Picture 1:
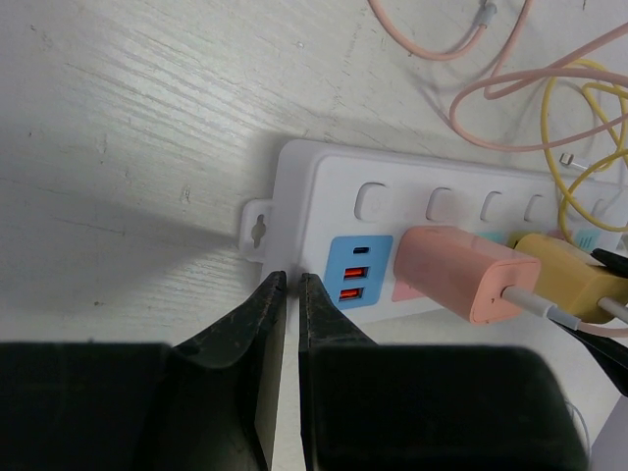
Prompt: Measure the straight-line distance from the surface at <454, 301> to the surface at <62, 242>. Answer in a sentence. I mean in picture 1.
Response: It's about 5.7 in.

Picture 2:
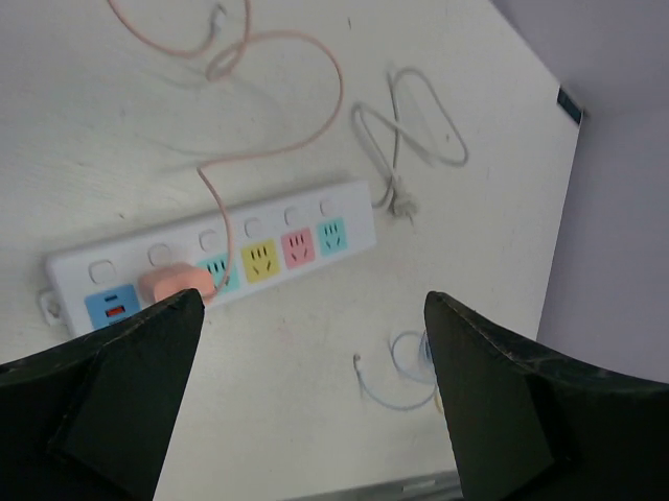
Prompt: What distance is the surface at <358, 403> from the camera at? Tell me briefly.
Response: 20.2 in, roughly.

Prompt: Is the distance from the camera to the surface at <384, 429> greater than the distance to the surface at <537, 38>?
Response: nope

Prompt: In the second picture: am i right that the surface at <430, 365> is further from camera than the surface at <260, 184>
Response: yep

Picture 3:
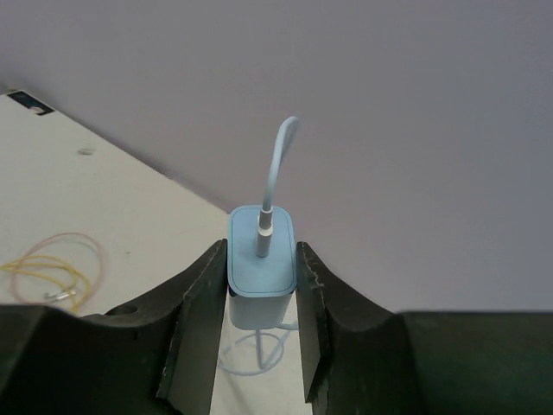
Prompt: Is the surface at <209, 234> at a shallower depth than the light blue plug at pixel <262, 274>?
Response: nope

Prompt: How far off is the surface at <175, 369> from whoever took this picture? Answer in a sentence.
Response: I'd estimate 2.8 in.

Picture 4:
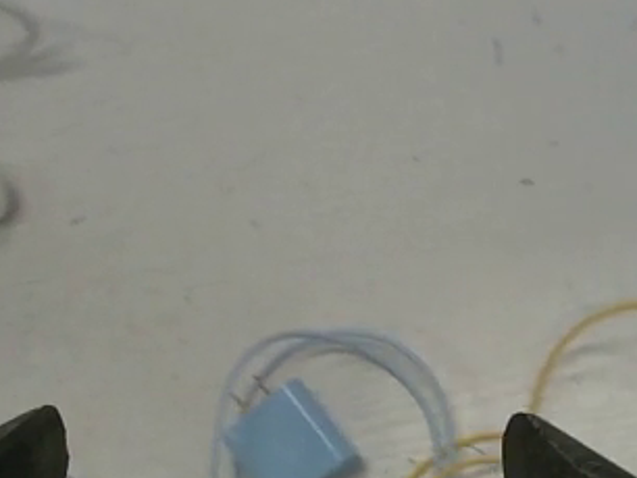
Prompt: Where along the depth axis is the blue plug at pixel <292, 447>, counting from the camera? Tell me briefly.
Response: About 12.8 in.

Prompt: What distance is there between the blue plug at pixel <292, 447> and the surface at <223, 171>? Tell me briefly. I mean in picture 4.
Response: Straight line: 5.9 in.

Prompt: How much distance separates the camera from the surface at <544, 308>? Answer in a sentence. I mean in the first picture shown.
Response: It's roughly 5.6 in from the lens.

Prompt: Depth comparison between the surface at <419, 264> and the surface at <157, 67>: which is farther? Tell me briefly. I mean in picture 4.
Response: Probably the surface at <157, 67>.

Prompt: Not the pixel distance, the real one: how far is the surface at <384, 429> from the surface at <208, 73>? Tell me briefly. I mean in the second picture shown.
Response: Just about 18.6 in.

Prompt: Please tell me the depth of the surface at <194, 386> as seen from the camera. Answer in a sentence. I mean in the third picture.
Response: I'd say 3.4 in.

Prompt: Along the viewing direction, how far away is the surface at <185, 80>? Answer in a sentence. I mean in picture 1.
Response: I'd say 5.2 in.

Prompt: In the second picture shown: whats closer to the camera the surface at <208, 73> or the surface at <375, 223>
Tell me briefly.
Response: Closer: the surface at <208, 73>

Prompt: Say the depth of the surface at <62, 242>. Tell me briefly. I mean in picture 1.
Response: Looks like 5.1 in.

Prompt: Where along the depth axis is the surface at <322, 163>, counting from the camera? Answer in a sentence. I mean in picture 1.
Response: It's roughly 5.5 in from the lens.

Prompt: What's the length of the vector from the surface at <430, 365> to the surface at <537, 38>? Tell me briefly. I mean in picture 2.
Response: roughly 21.3 in

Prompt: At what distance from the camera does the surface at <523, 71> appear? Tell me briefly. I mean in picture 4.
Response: Close to 15.4 in.

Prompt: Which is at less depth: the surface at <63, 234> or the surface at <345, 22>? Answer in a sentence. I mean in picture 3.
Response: The surface at <345, 22> is closer to the camera.

